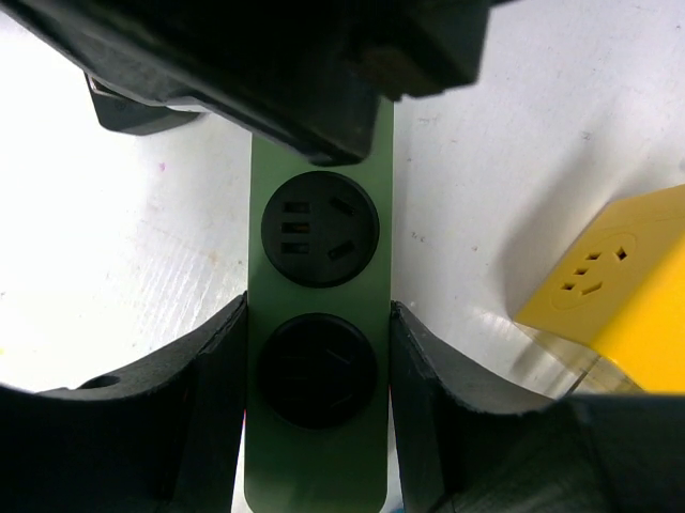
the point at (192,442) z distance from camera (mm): 78
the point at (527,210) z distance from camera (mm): 158
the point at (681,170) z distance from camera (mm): 157
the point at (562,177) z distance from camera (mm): 158
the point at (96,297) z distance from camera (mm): 164
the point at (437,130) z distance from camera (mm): 160
